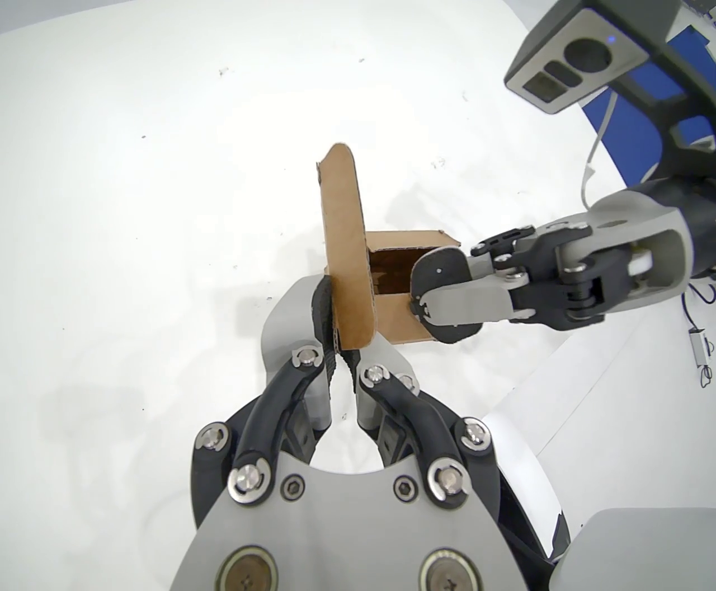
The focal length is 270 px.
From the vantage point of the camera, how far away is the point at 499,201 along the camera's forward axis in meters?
0.356

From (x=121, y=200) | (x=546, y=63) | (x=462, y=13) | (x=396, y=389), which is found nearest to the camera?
(x=396, y=389)

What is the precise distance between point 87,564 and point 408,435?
0.257 metres

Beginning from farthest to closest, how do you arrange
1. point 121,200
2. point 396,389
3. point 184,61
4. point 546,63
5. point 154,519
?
point 184,61, point 121,200, point 154,519, point 546,63, point 396,389

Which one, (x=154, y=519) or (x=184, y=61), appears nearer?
(x=154, y=519)

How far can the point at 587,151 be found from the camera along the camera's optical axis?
17.79 inches

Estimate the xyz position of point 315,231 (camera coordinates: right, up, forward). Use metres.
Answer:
(-0.033, 0.071, 0.269)

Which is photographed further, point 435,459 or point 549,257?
point 549,257

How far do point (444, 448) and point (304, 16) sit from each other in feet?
1.591

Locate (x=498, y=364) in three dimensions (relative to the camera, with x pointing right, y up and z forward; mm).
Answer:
(171, -71, 303)

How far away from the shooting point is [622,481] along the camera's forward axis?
1212 mm

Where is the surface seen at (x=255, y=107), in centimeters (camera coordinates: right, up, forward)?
(-9.9, 20.8, 27.8)

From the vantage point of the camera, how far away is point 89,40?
0.236 m

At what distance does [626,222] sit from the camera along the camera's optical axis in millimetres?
107

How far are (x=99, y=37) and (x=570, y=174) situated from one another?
25.87 inches

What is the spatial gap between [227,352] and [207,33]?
35.3 cm

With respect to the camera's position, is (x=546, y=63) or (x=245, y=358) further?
(x=245, y=358)

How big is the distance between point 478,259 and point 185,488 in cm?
25.7

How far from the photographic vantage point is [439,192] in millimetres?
329

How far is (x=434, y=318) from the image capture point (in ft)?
0.507

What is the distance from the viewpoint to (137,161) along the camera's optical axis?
231 millimetres

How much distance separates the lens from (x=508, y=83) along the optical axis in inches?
5.14

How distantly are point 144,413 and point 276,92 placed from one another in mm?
338
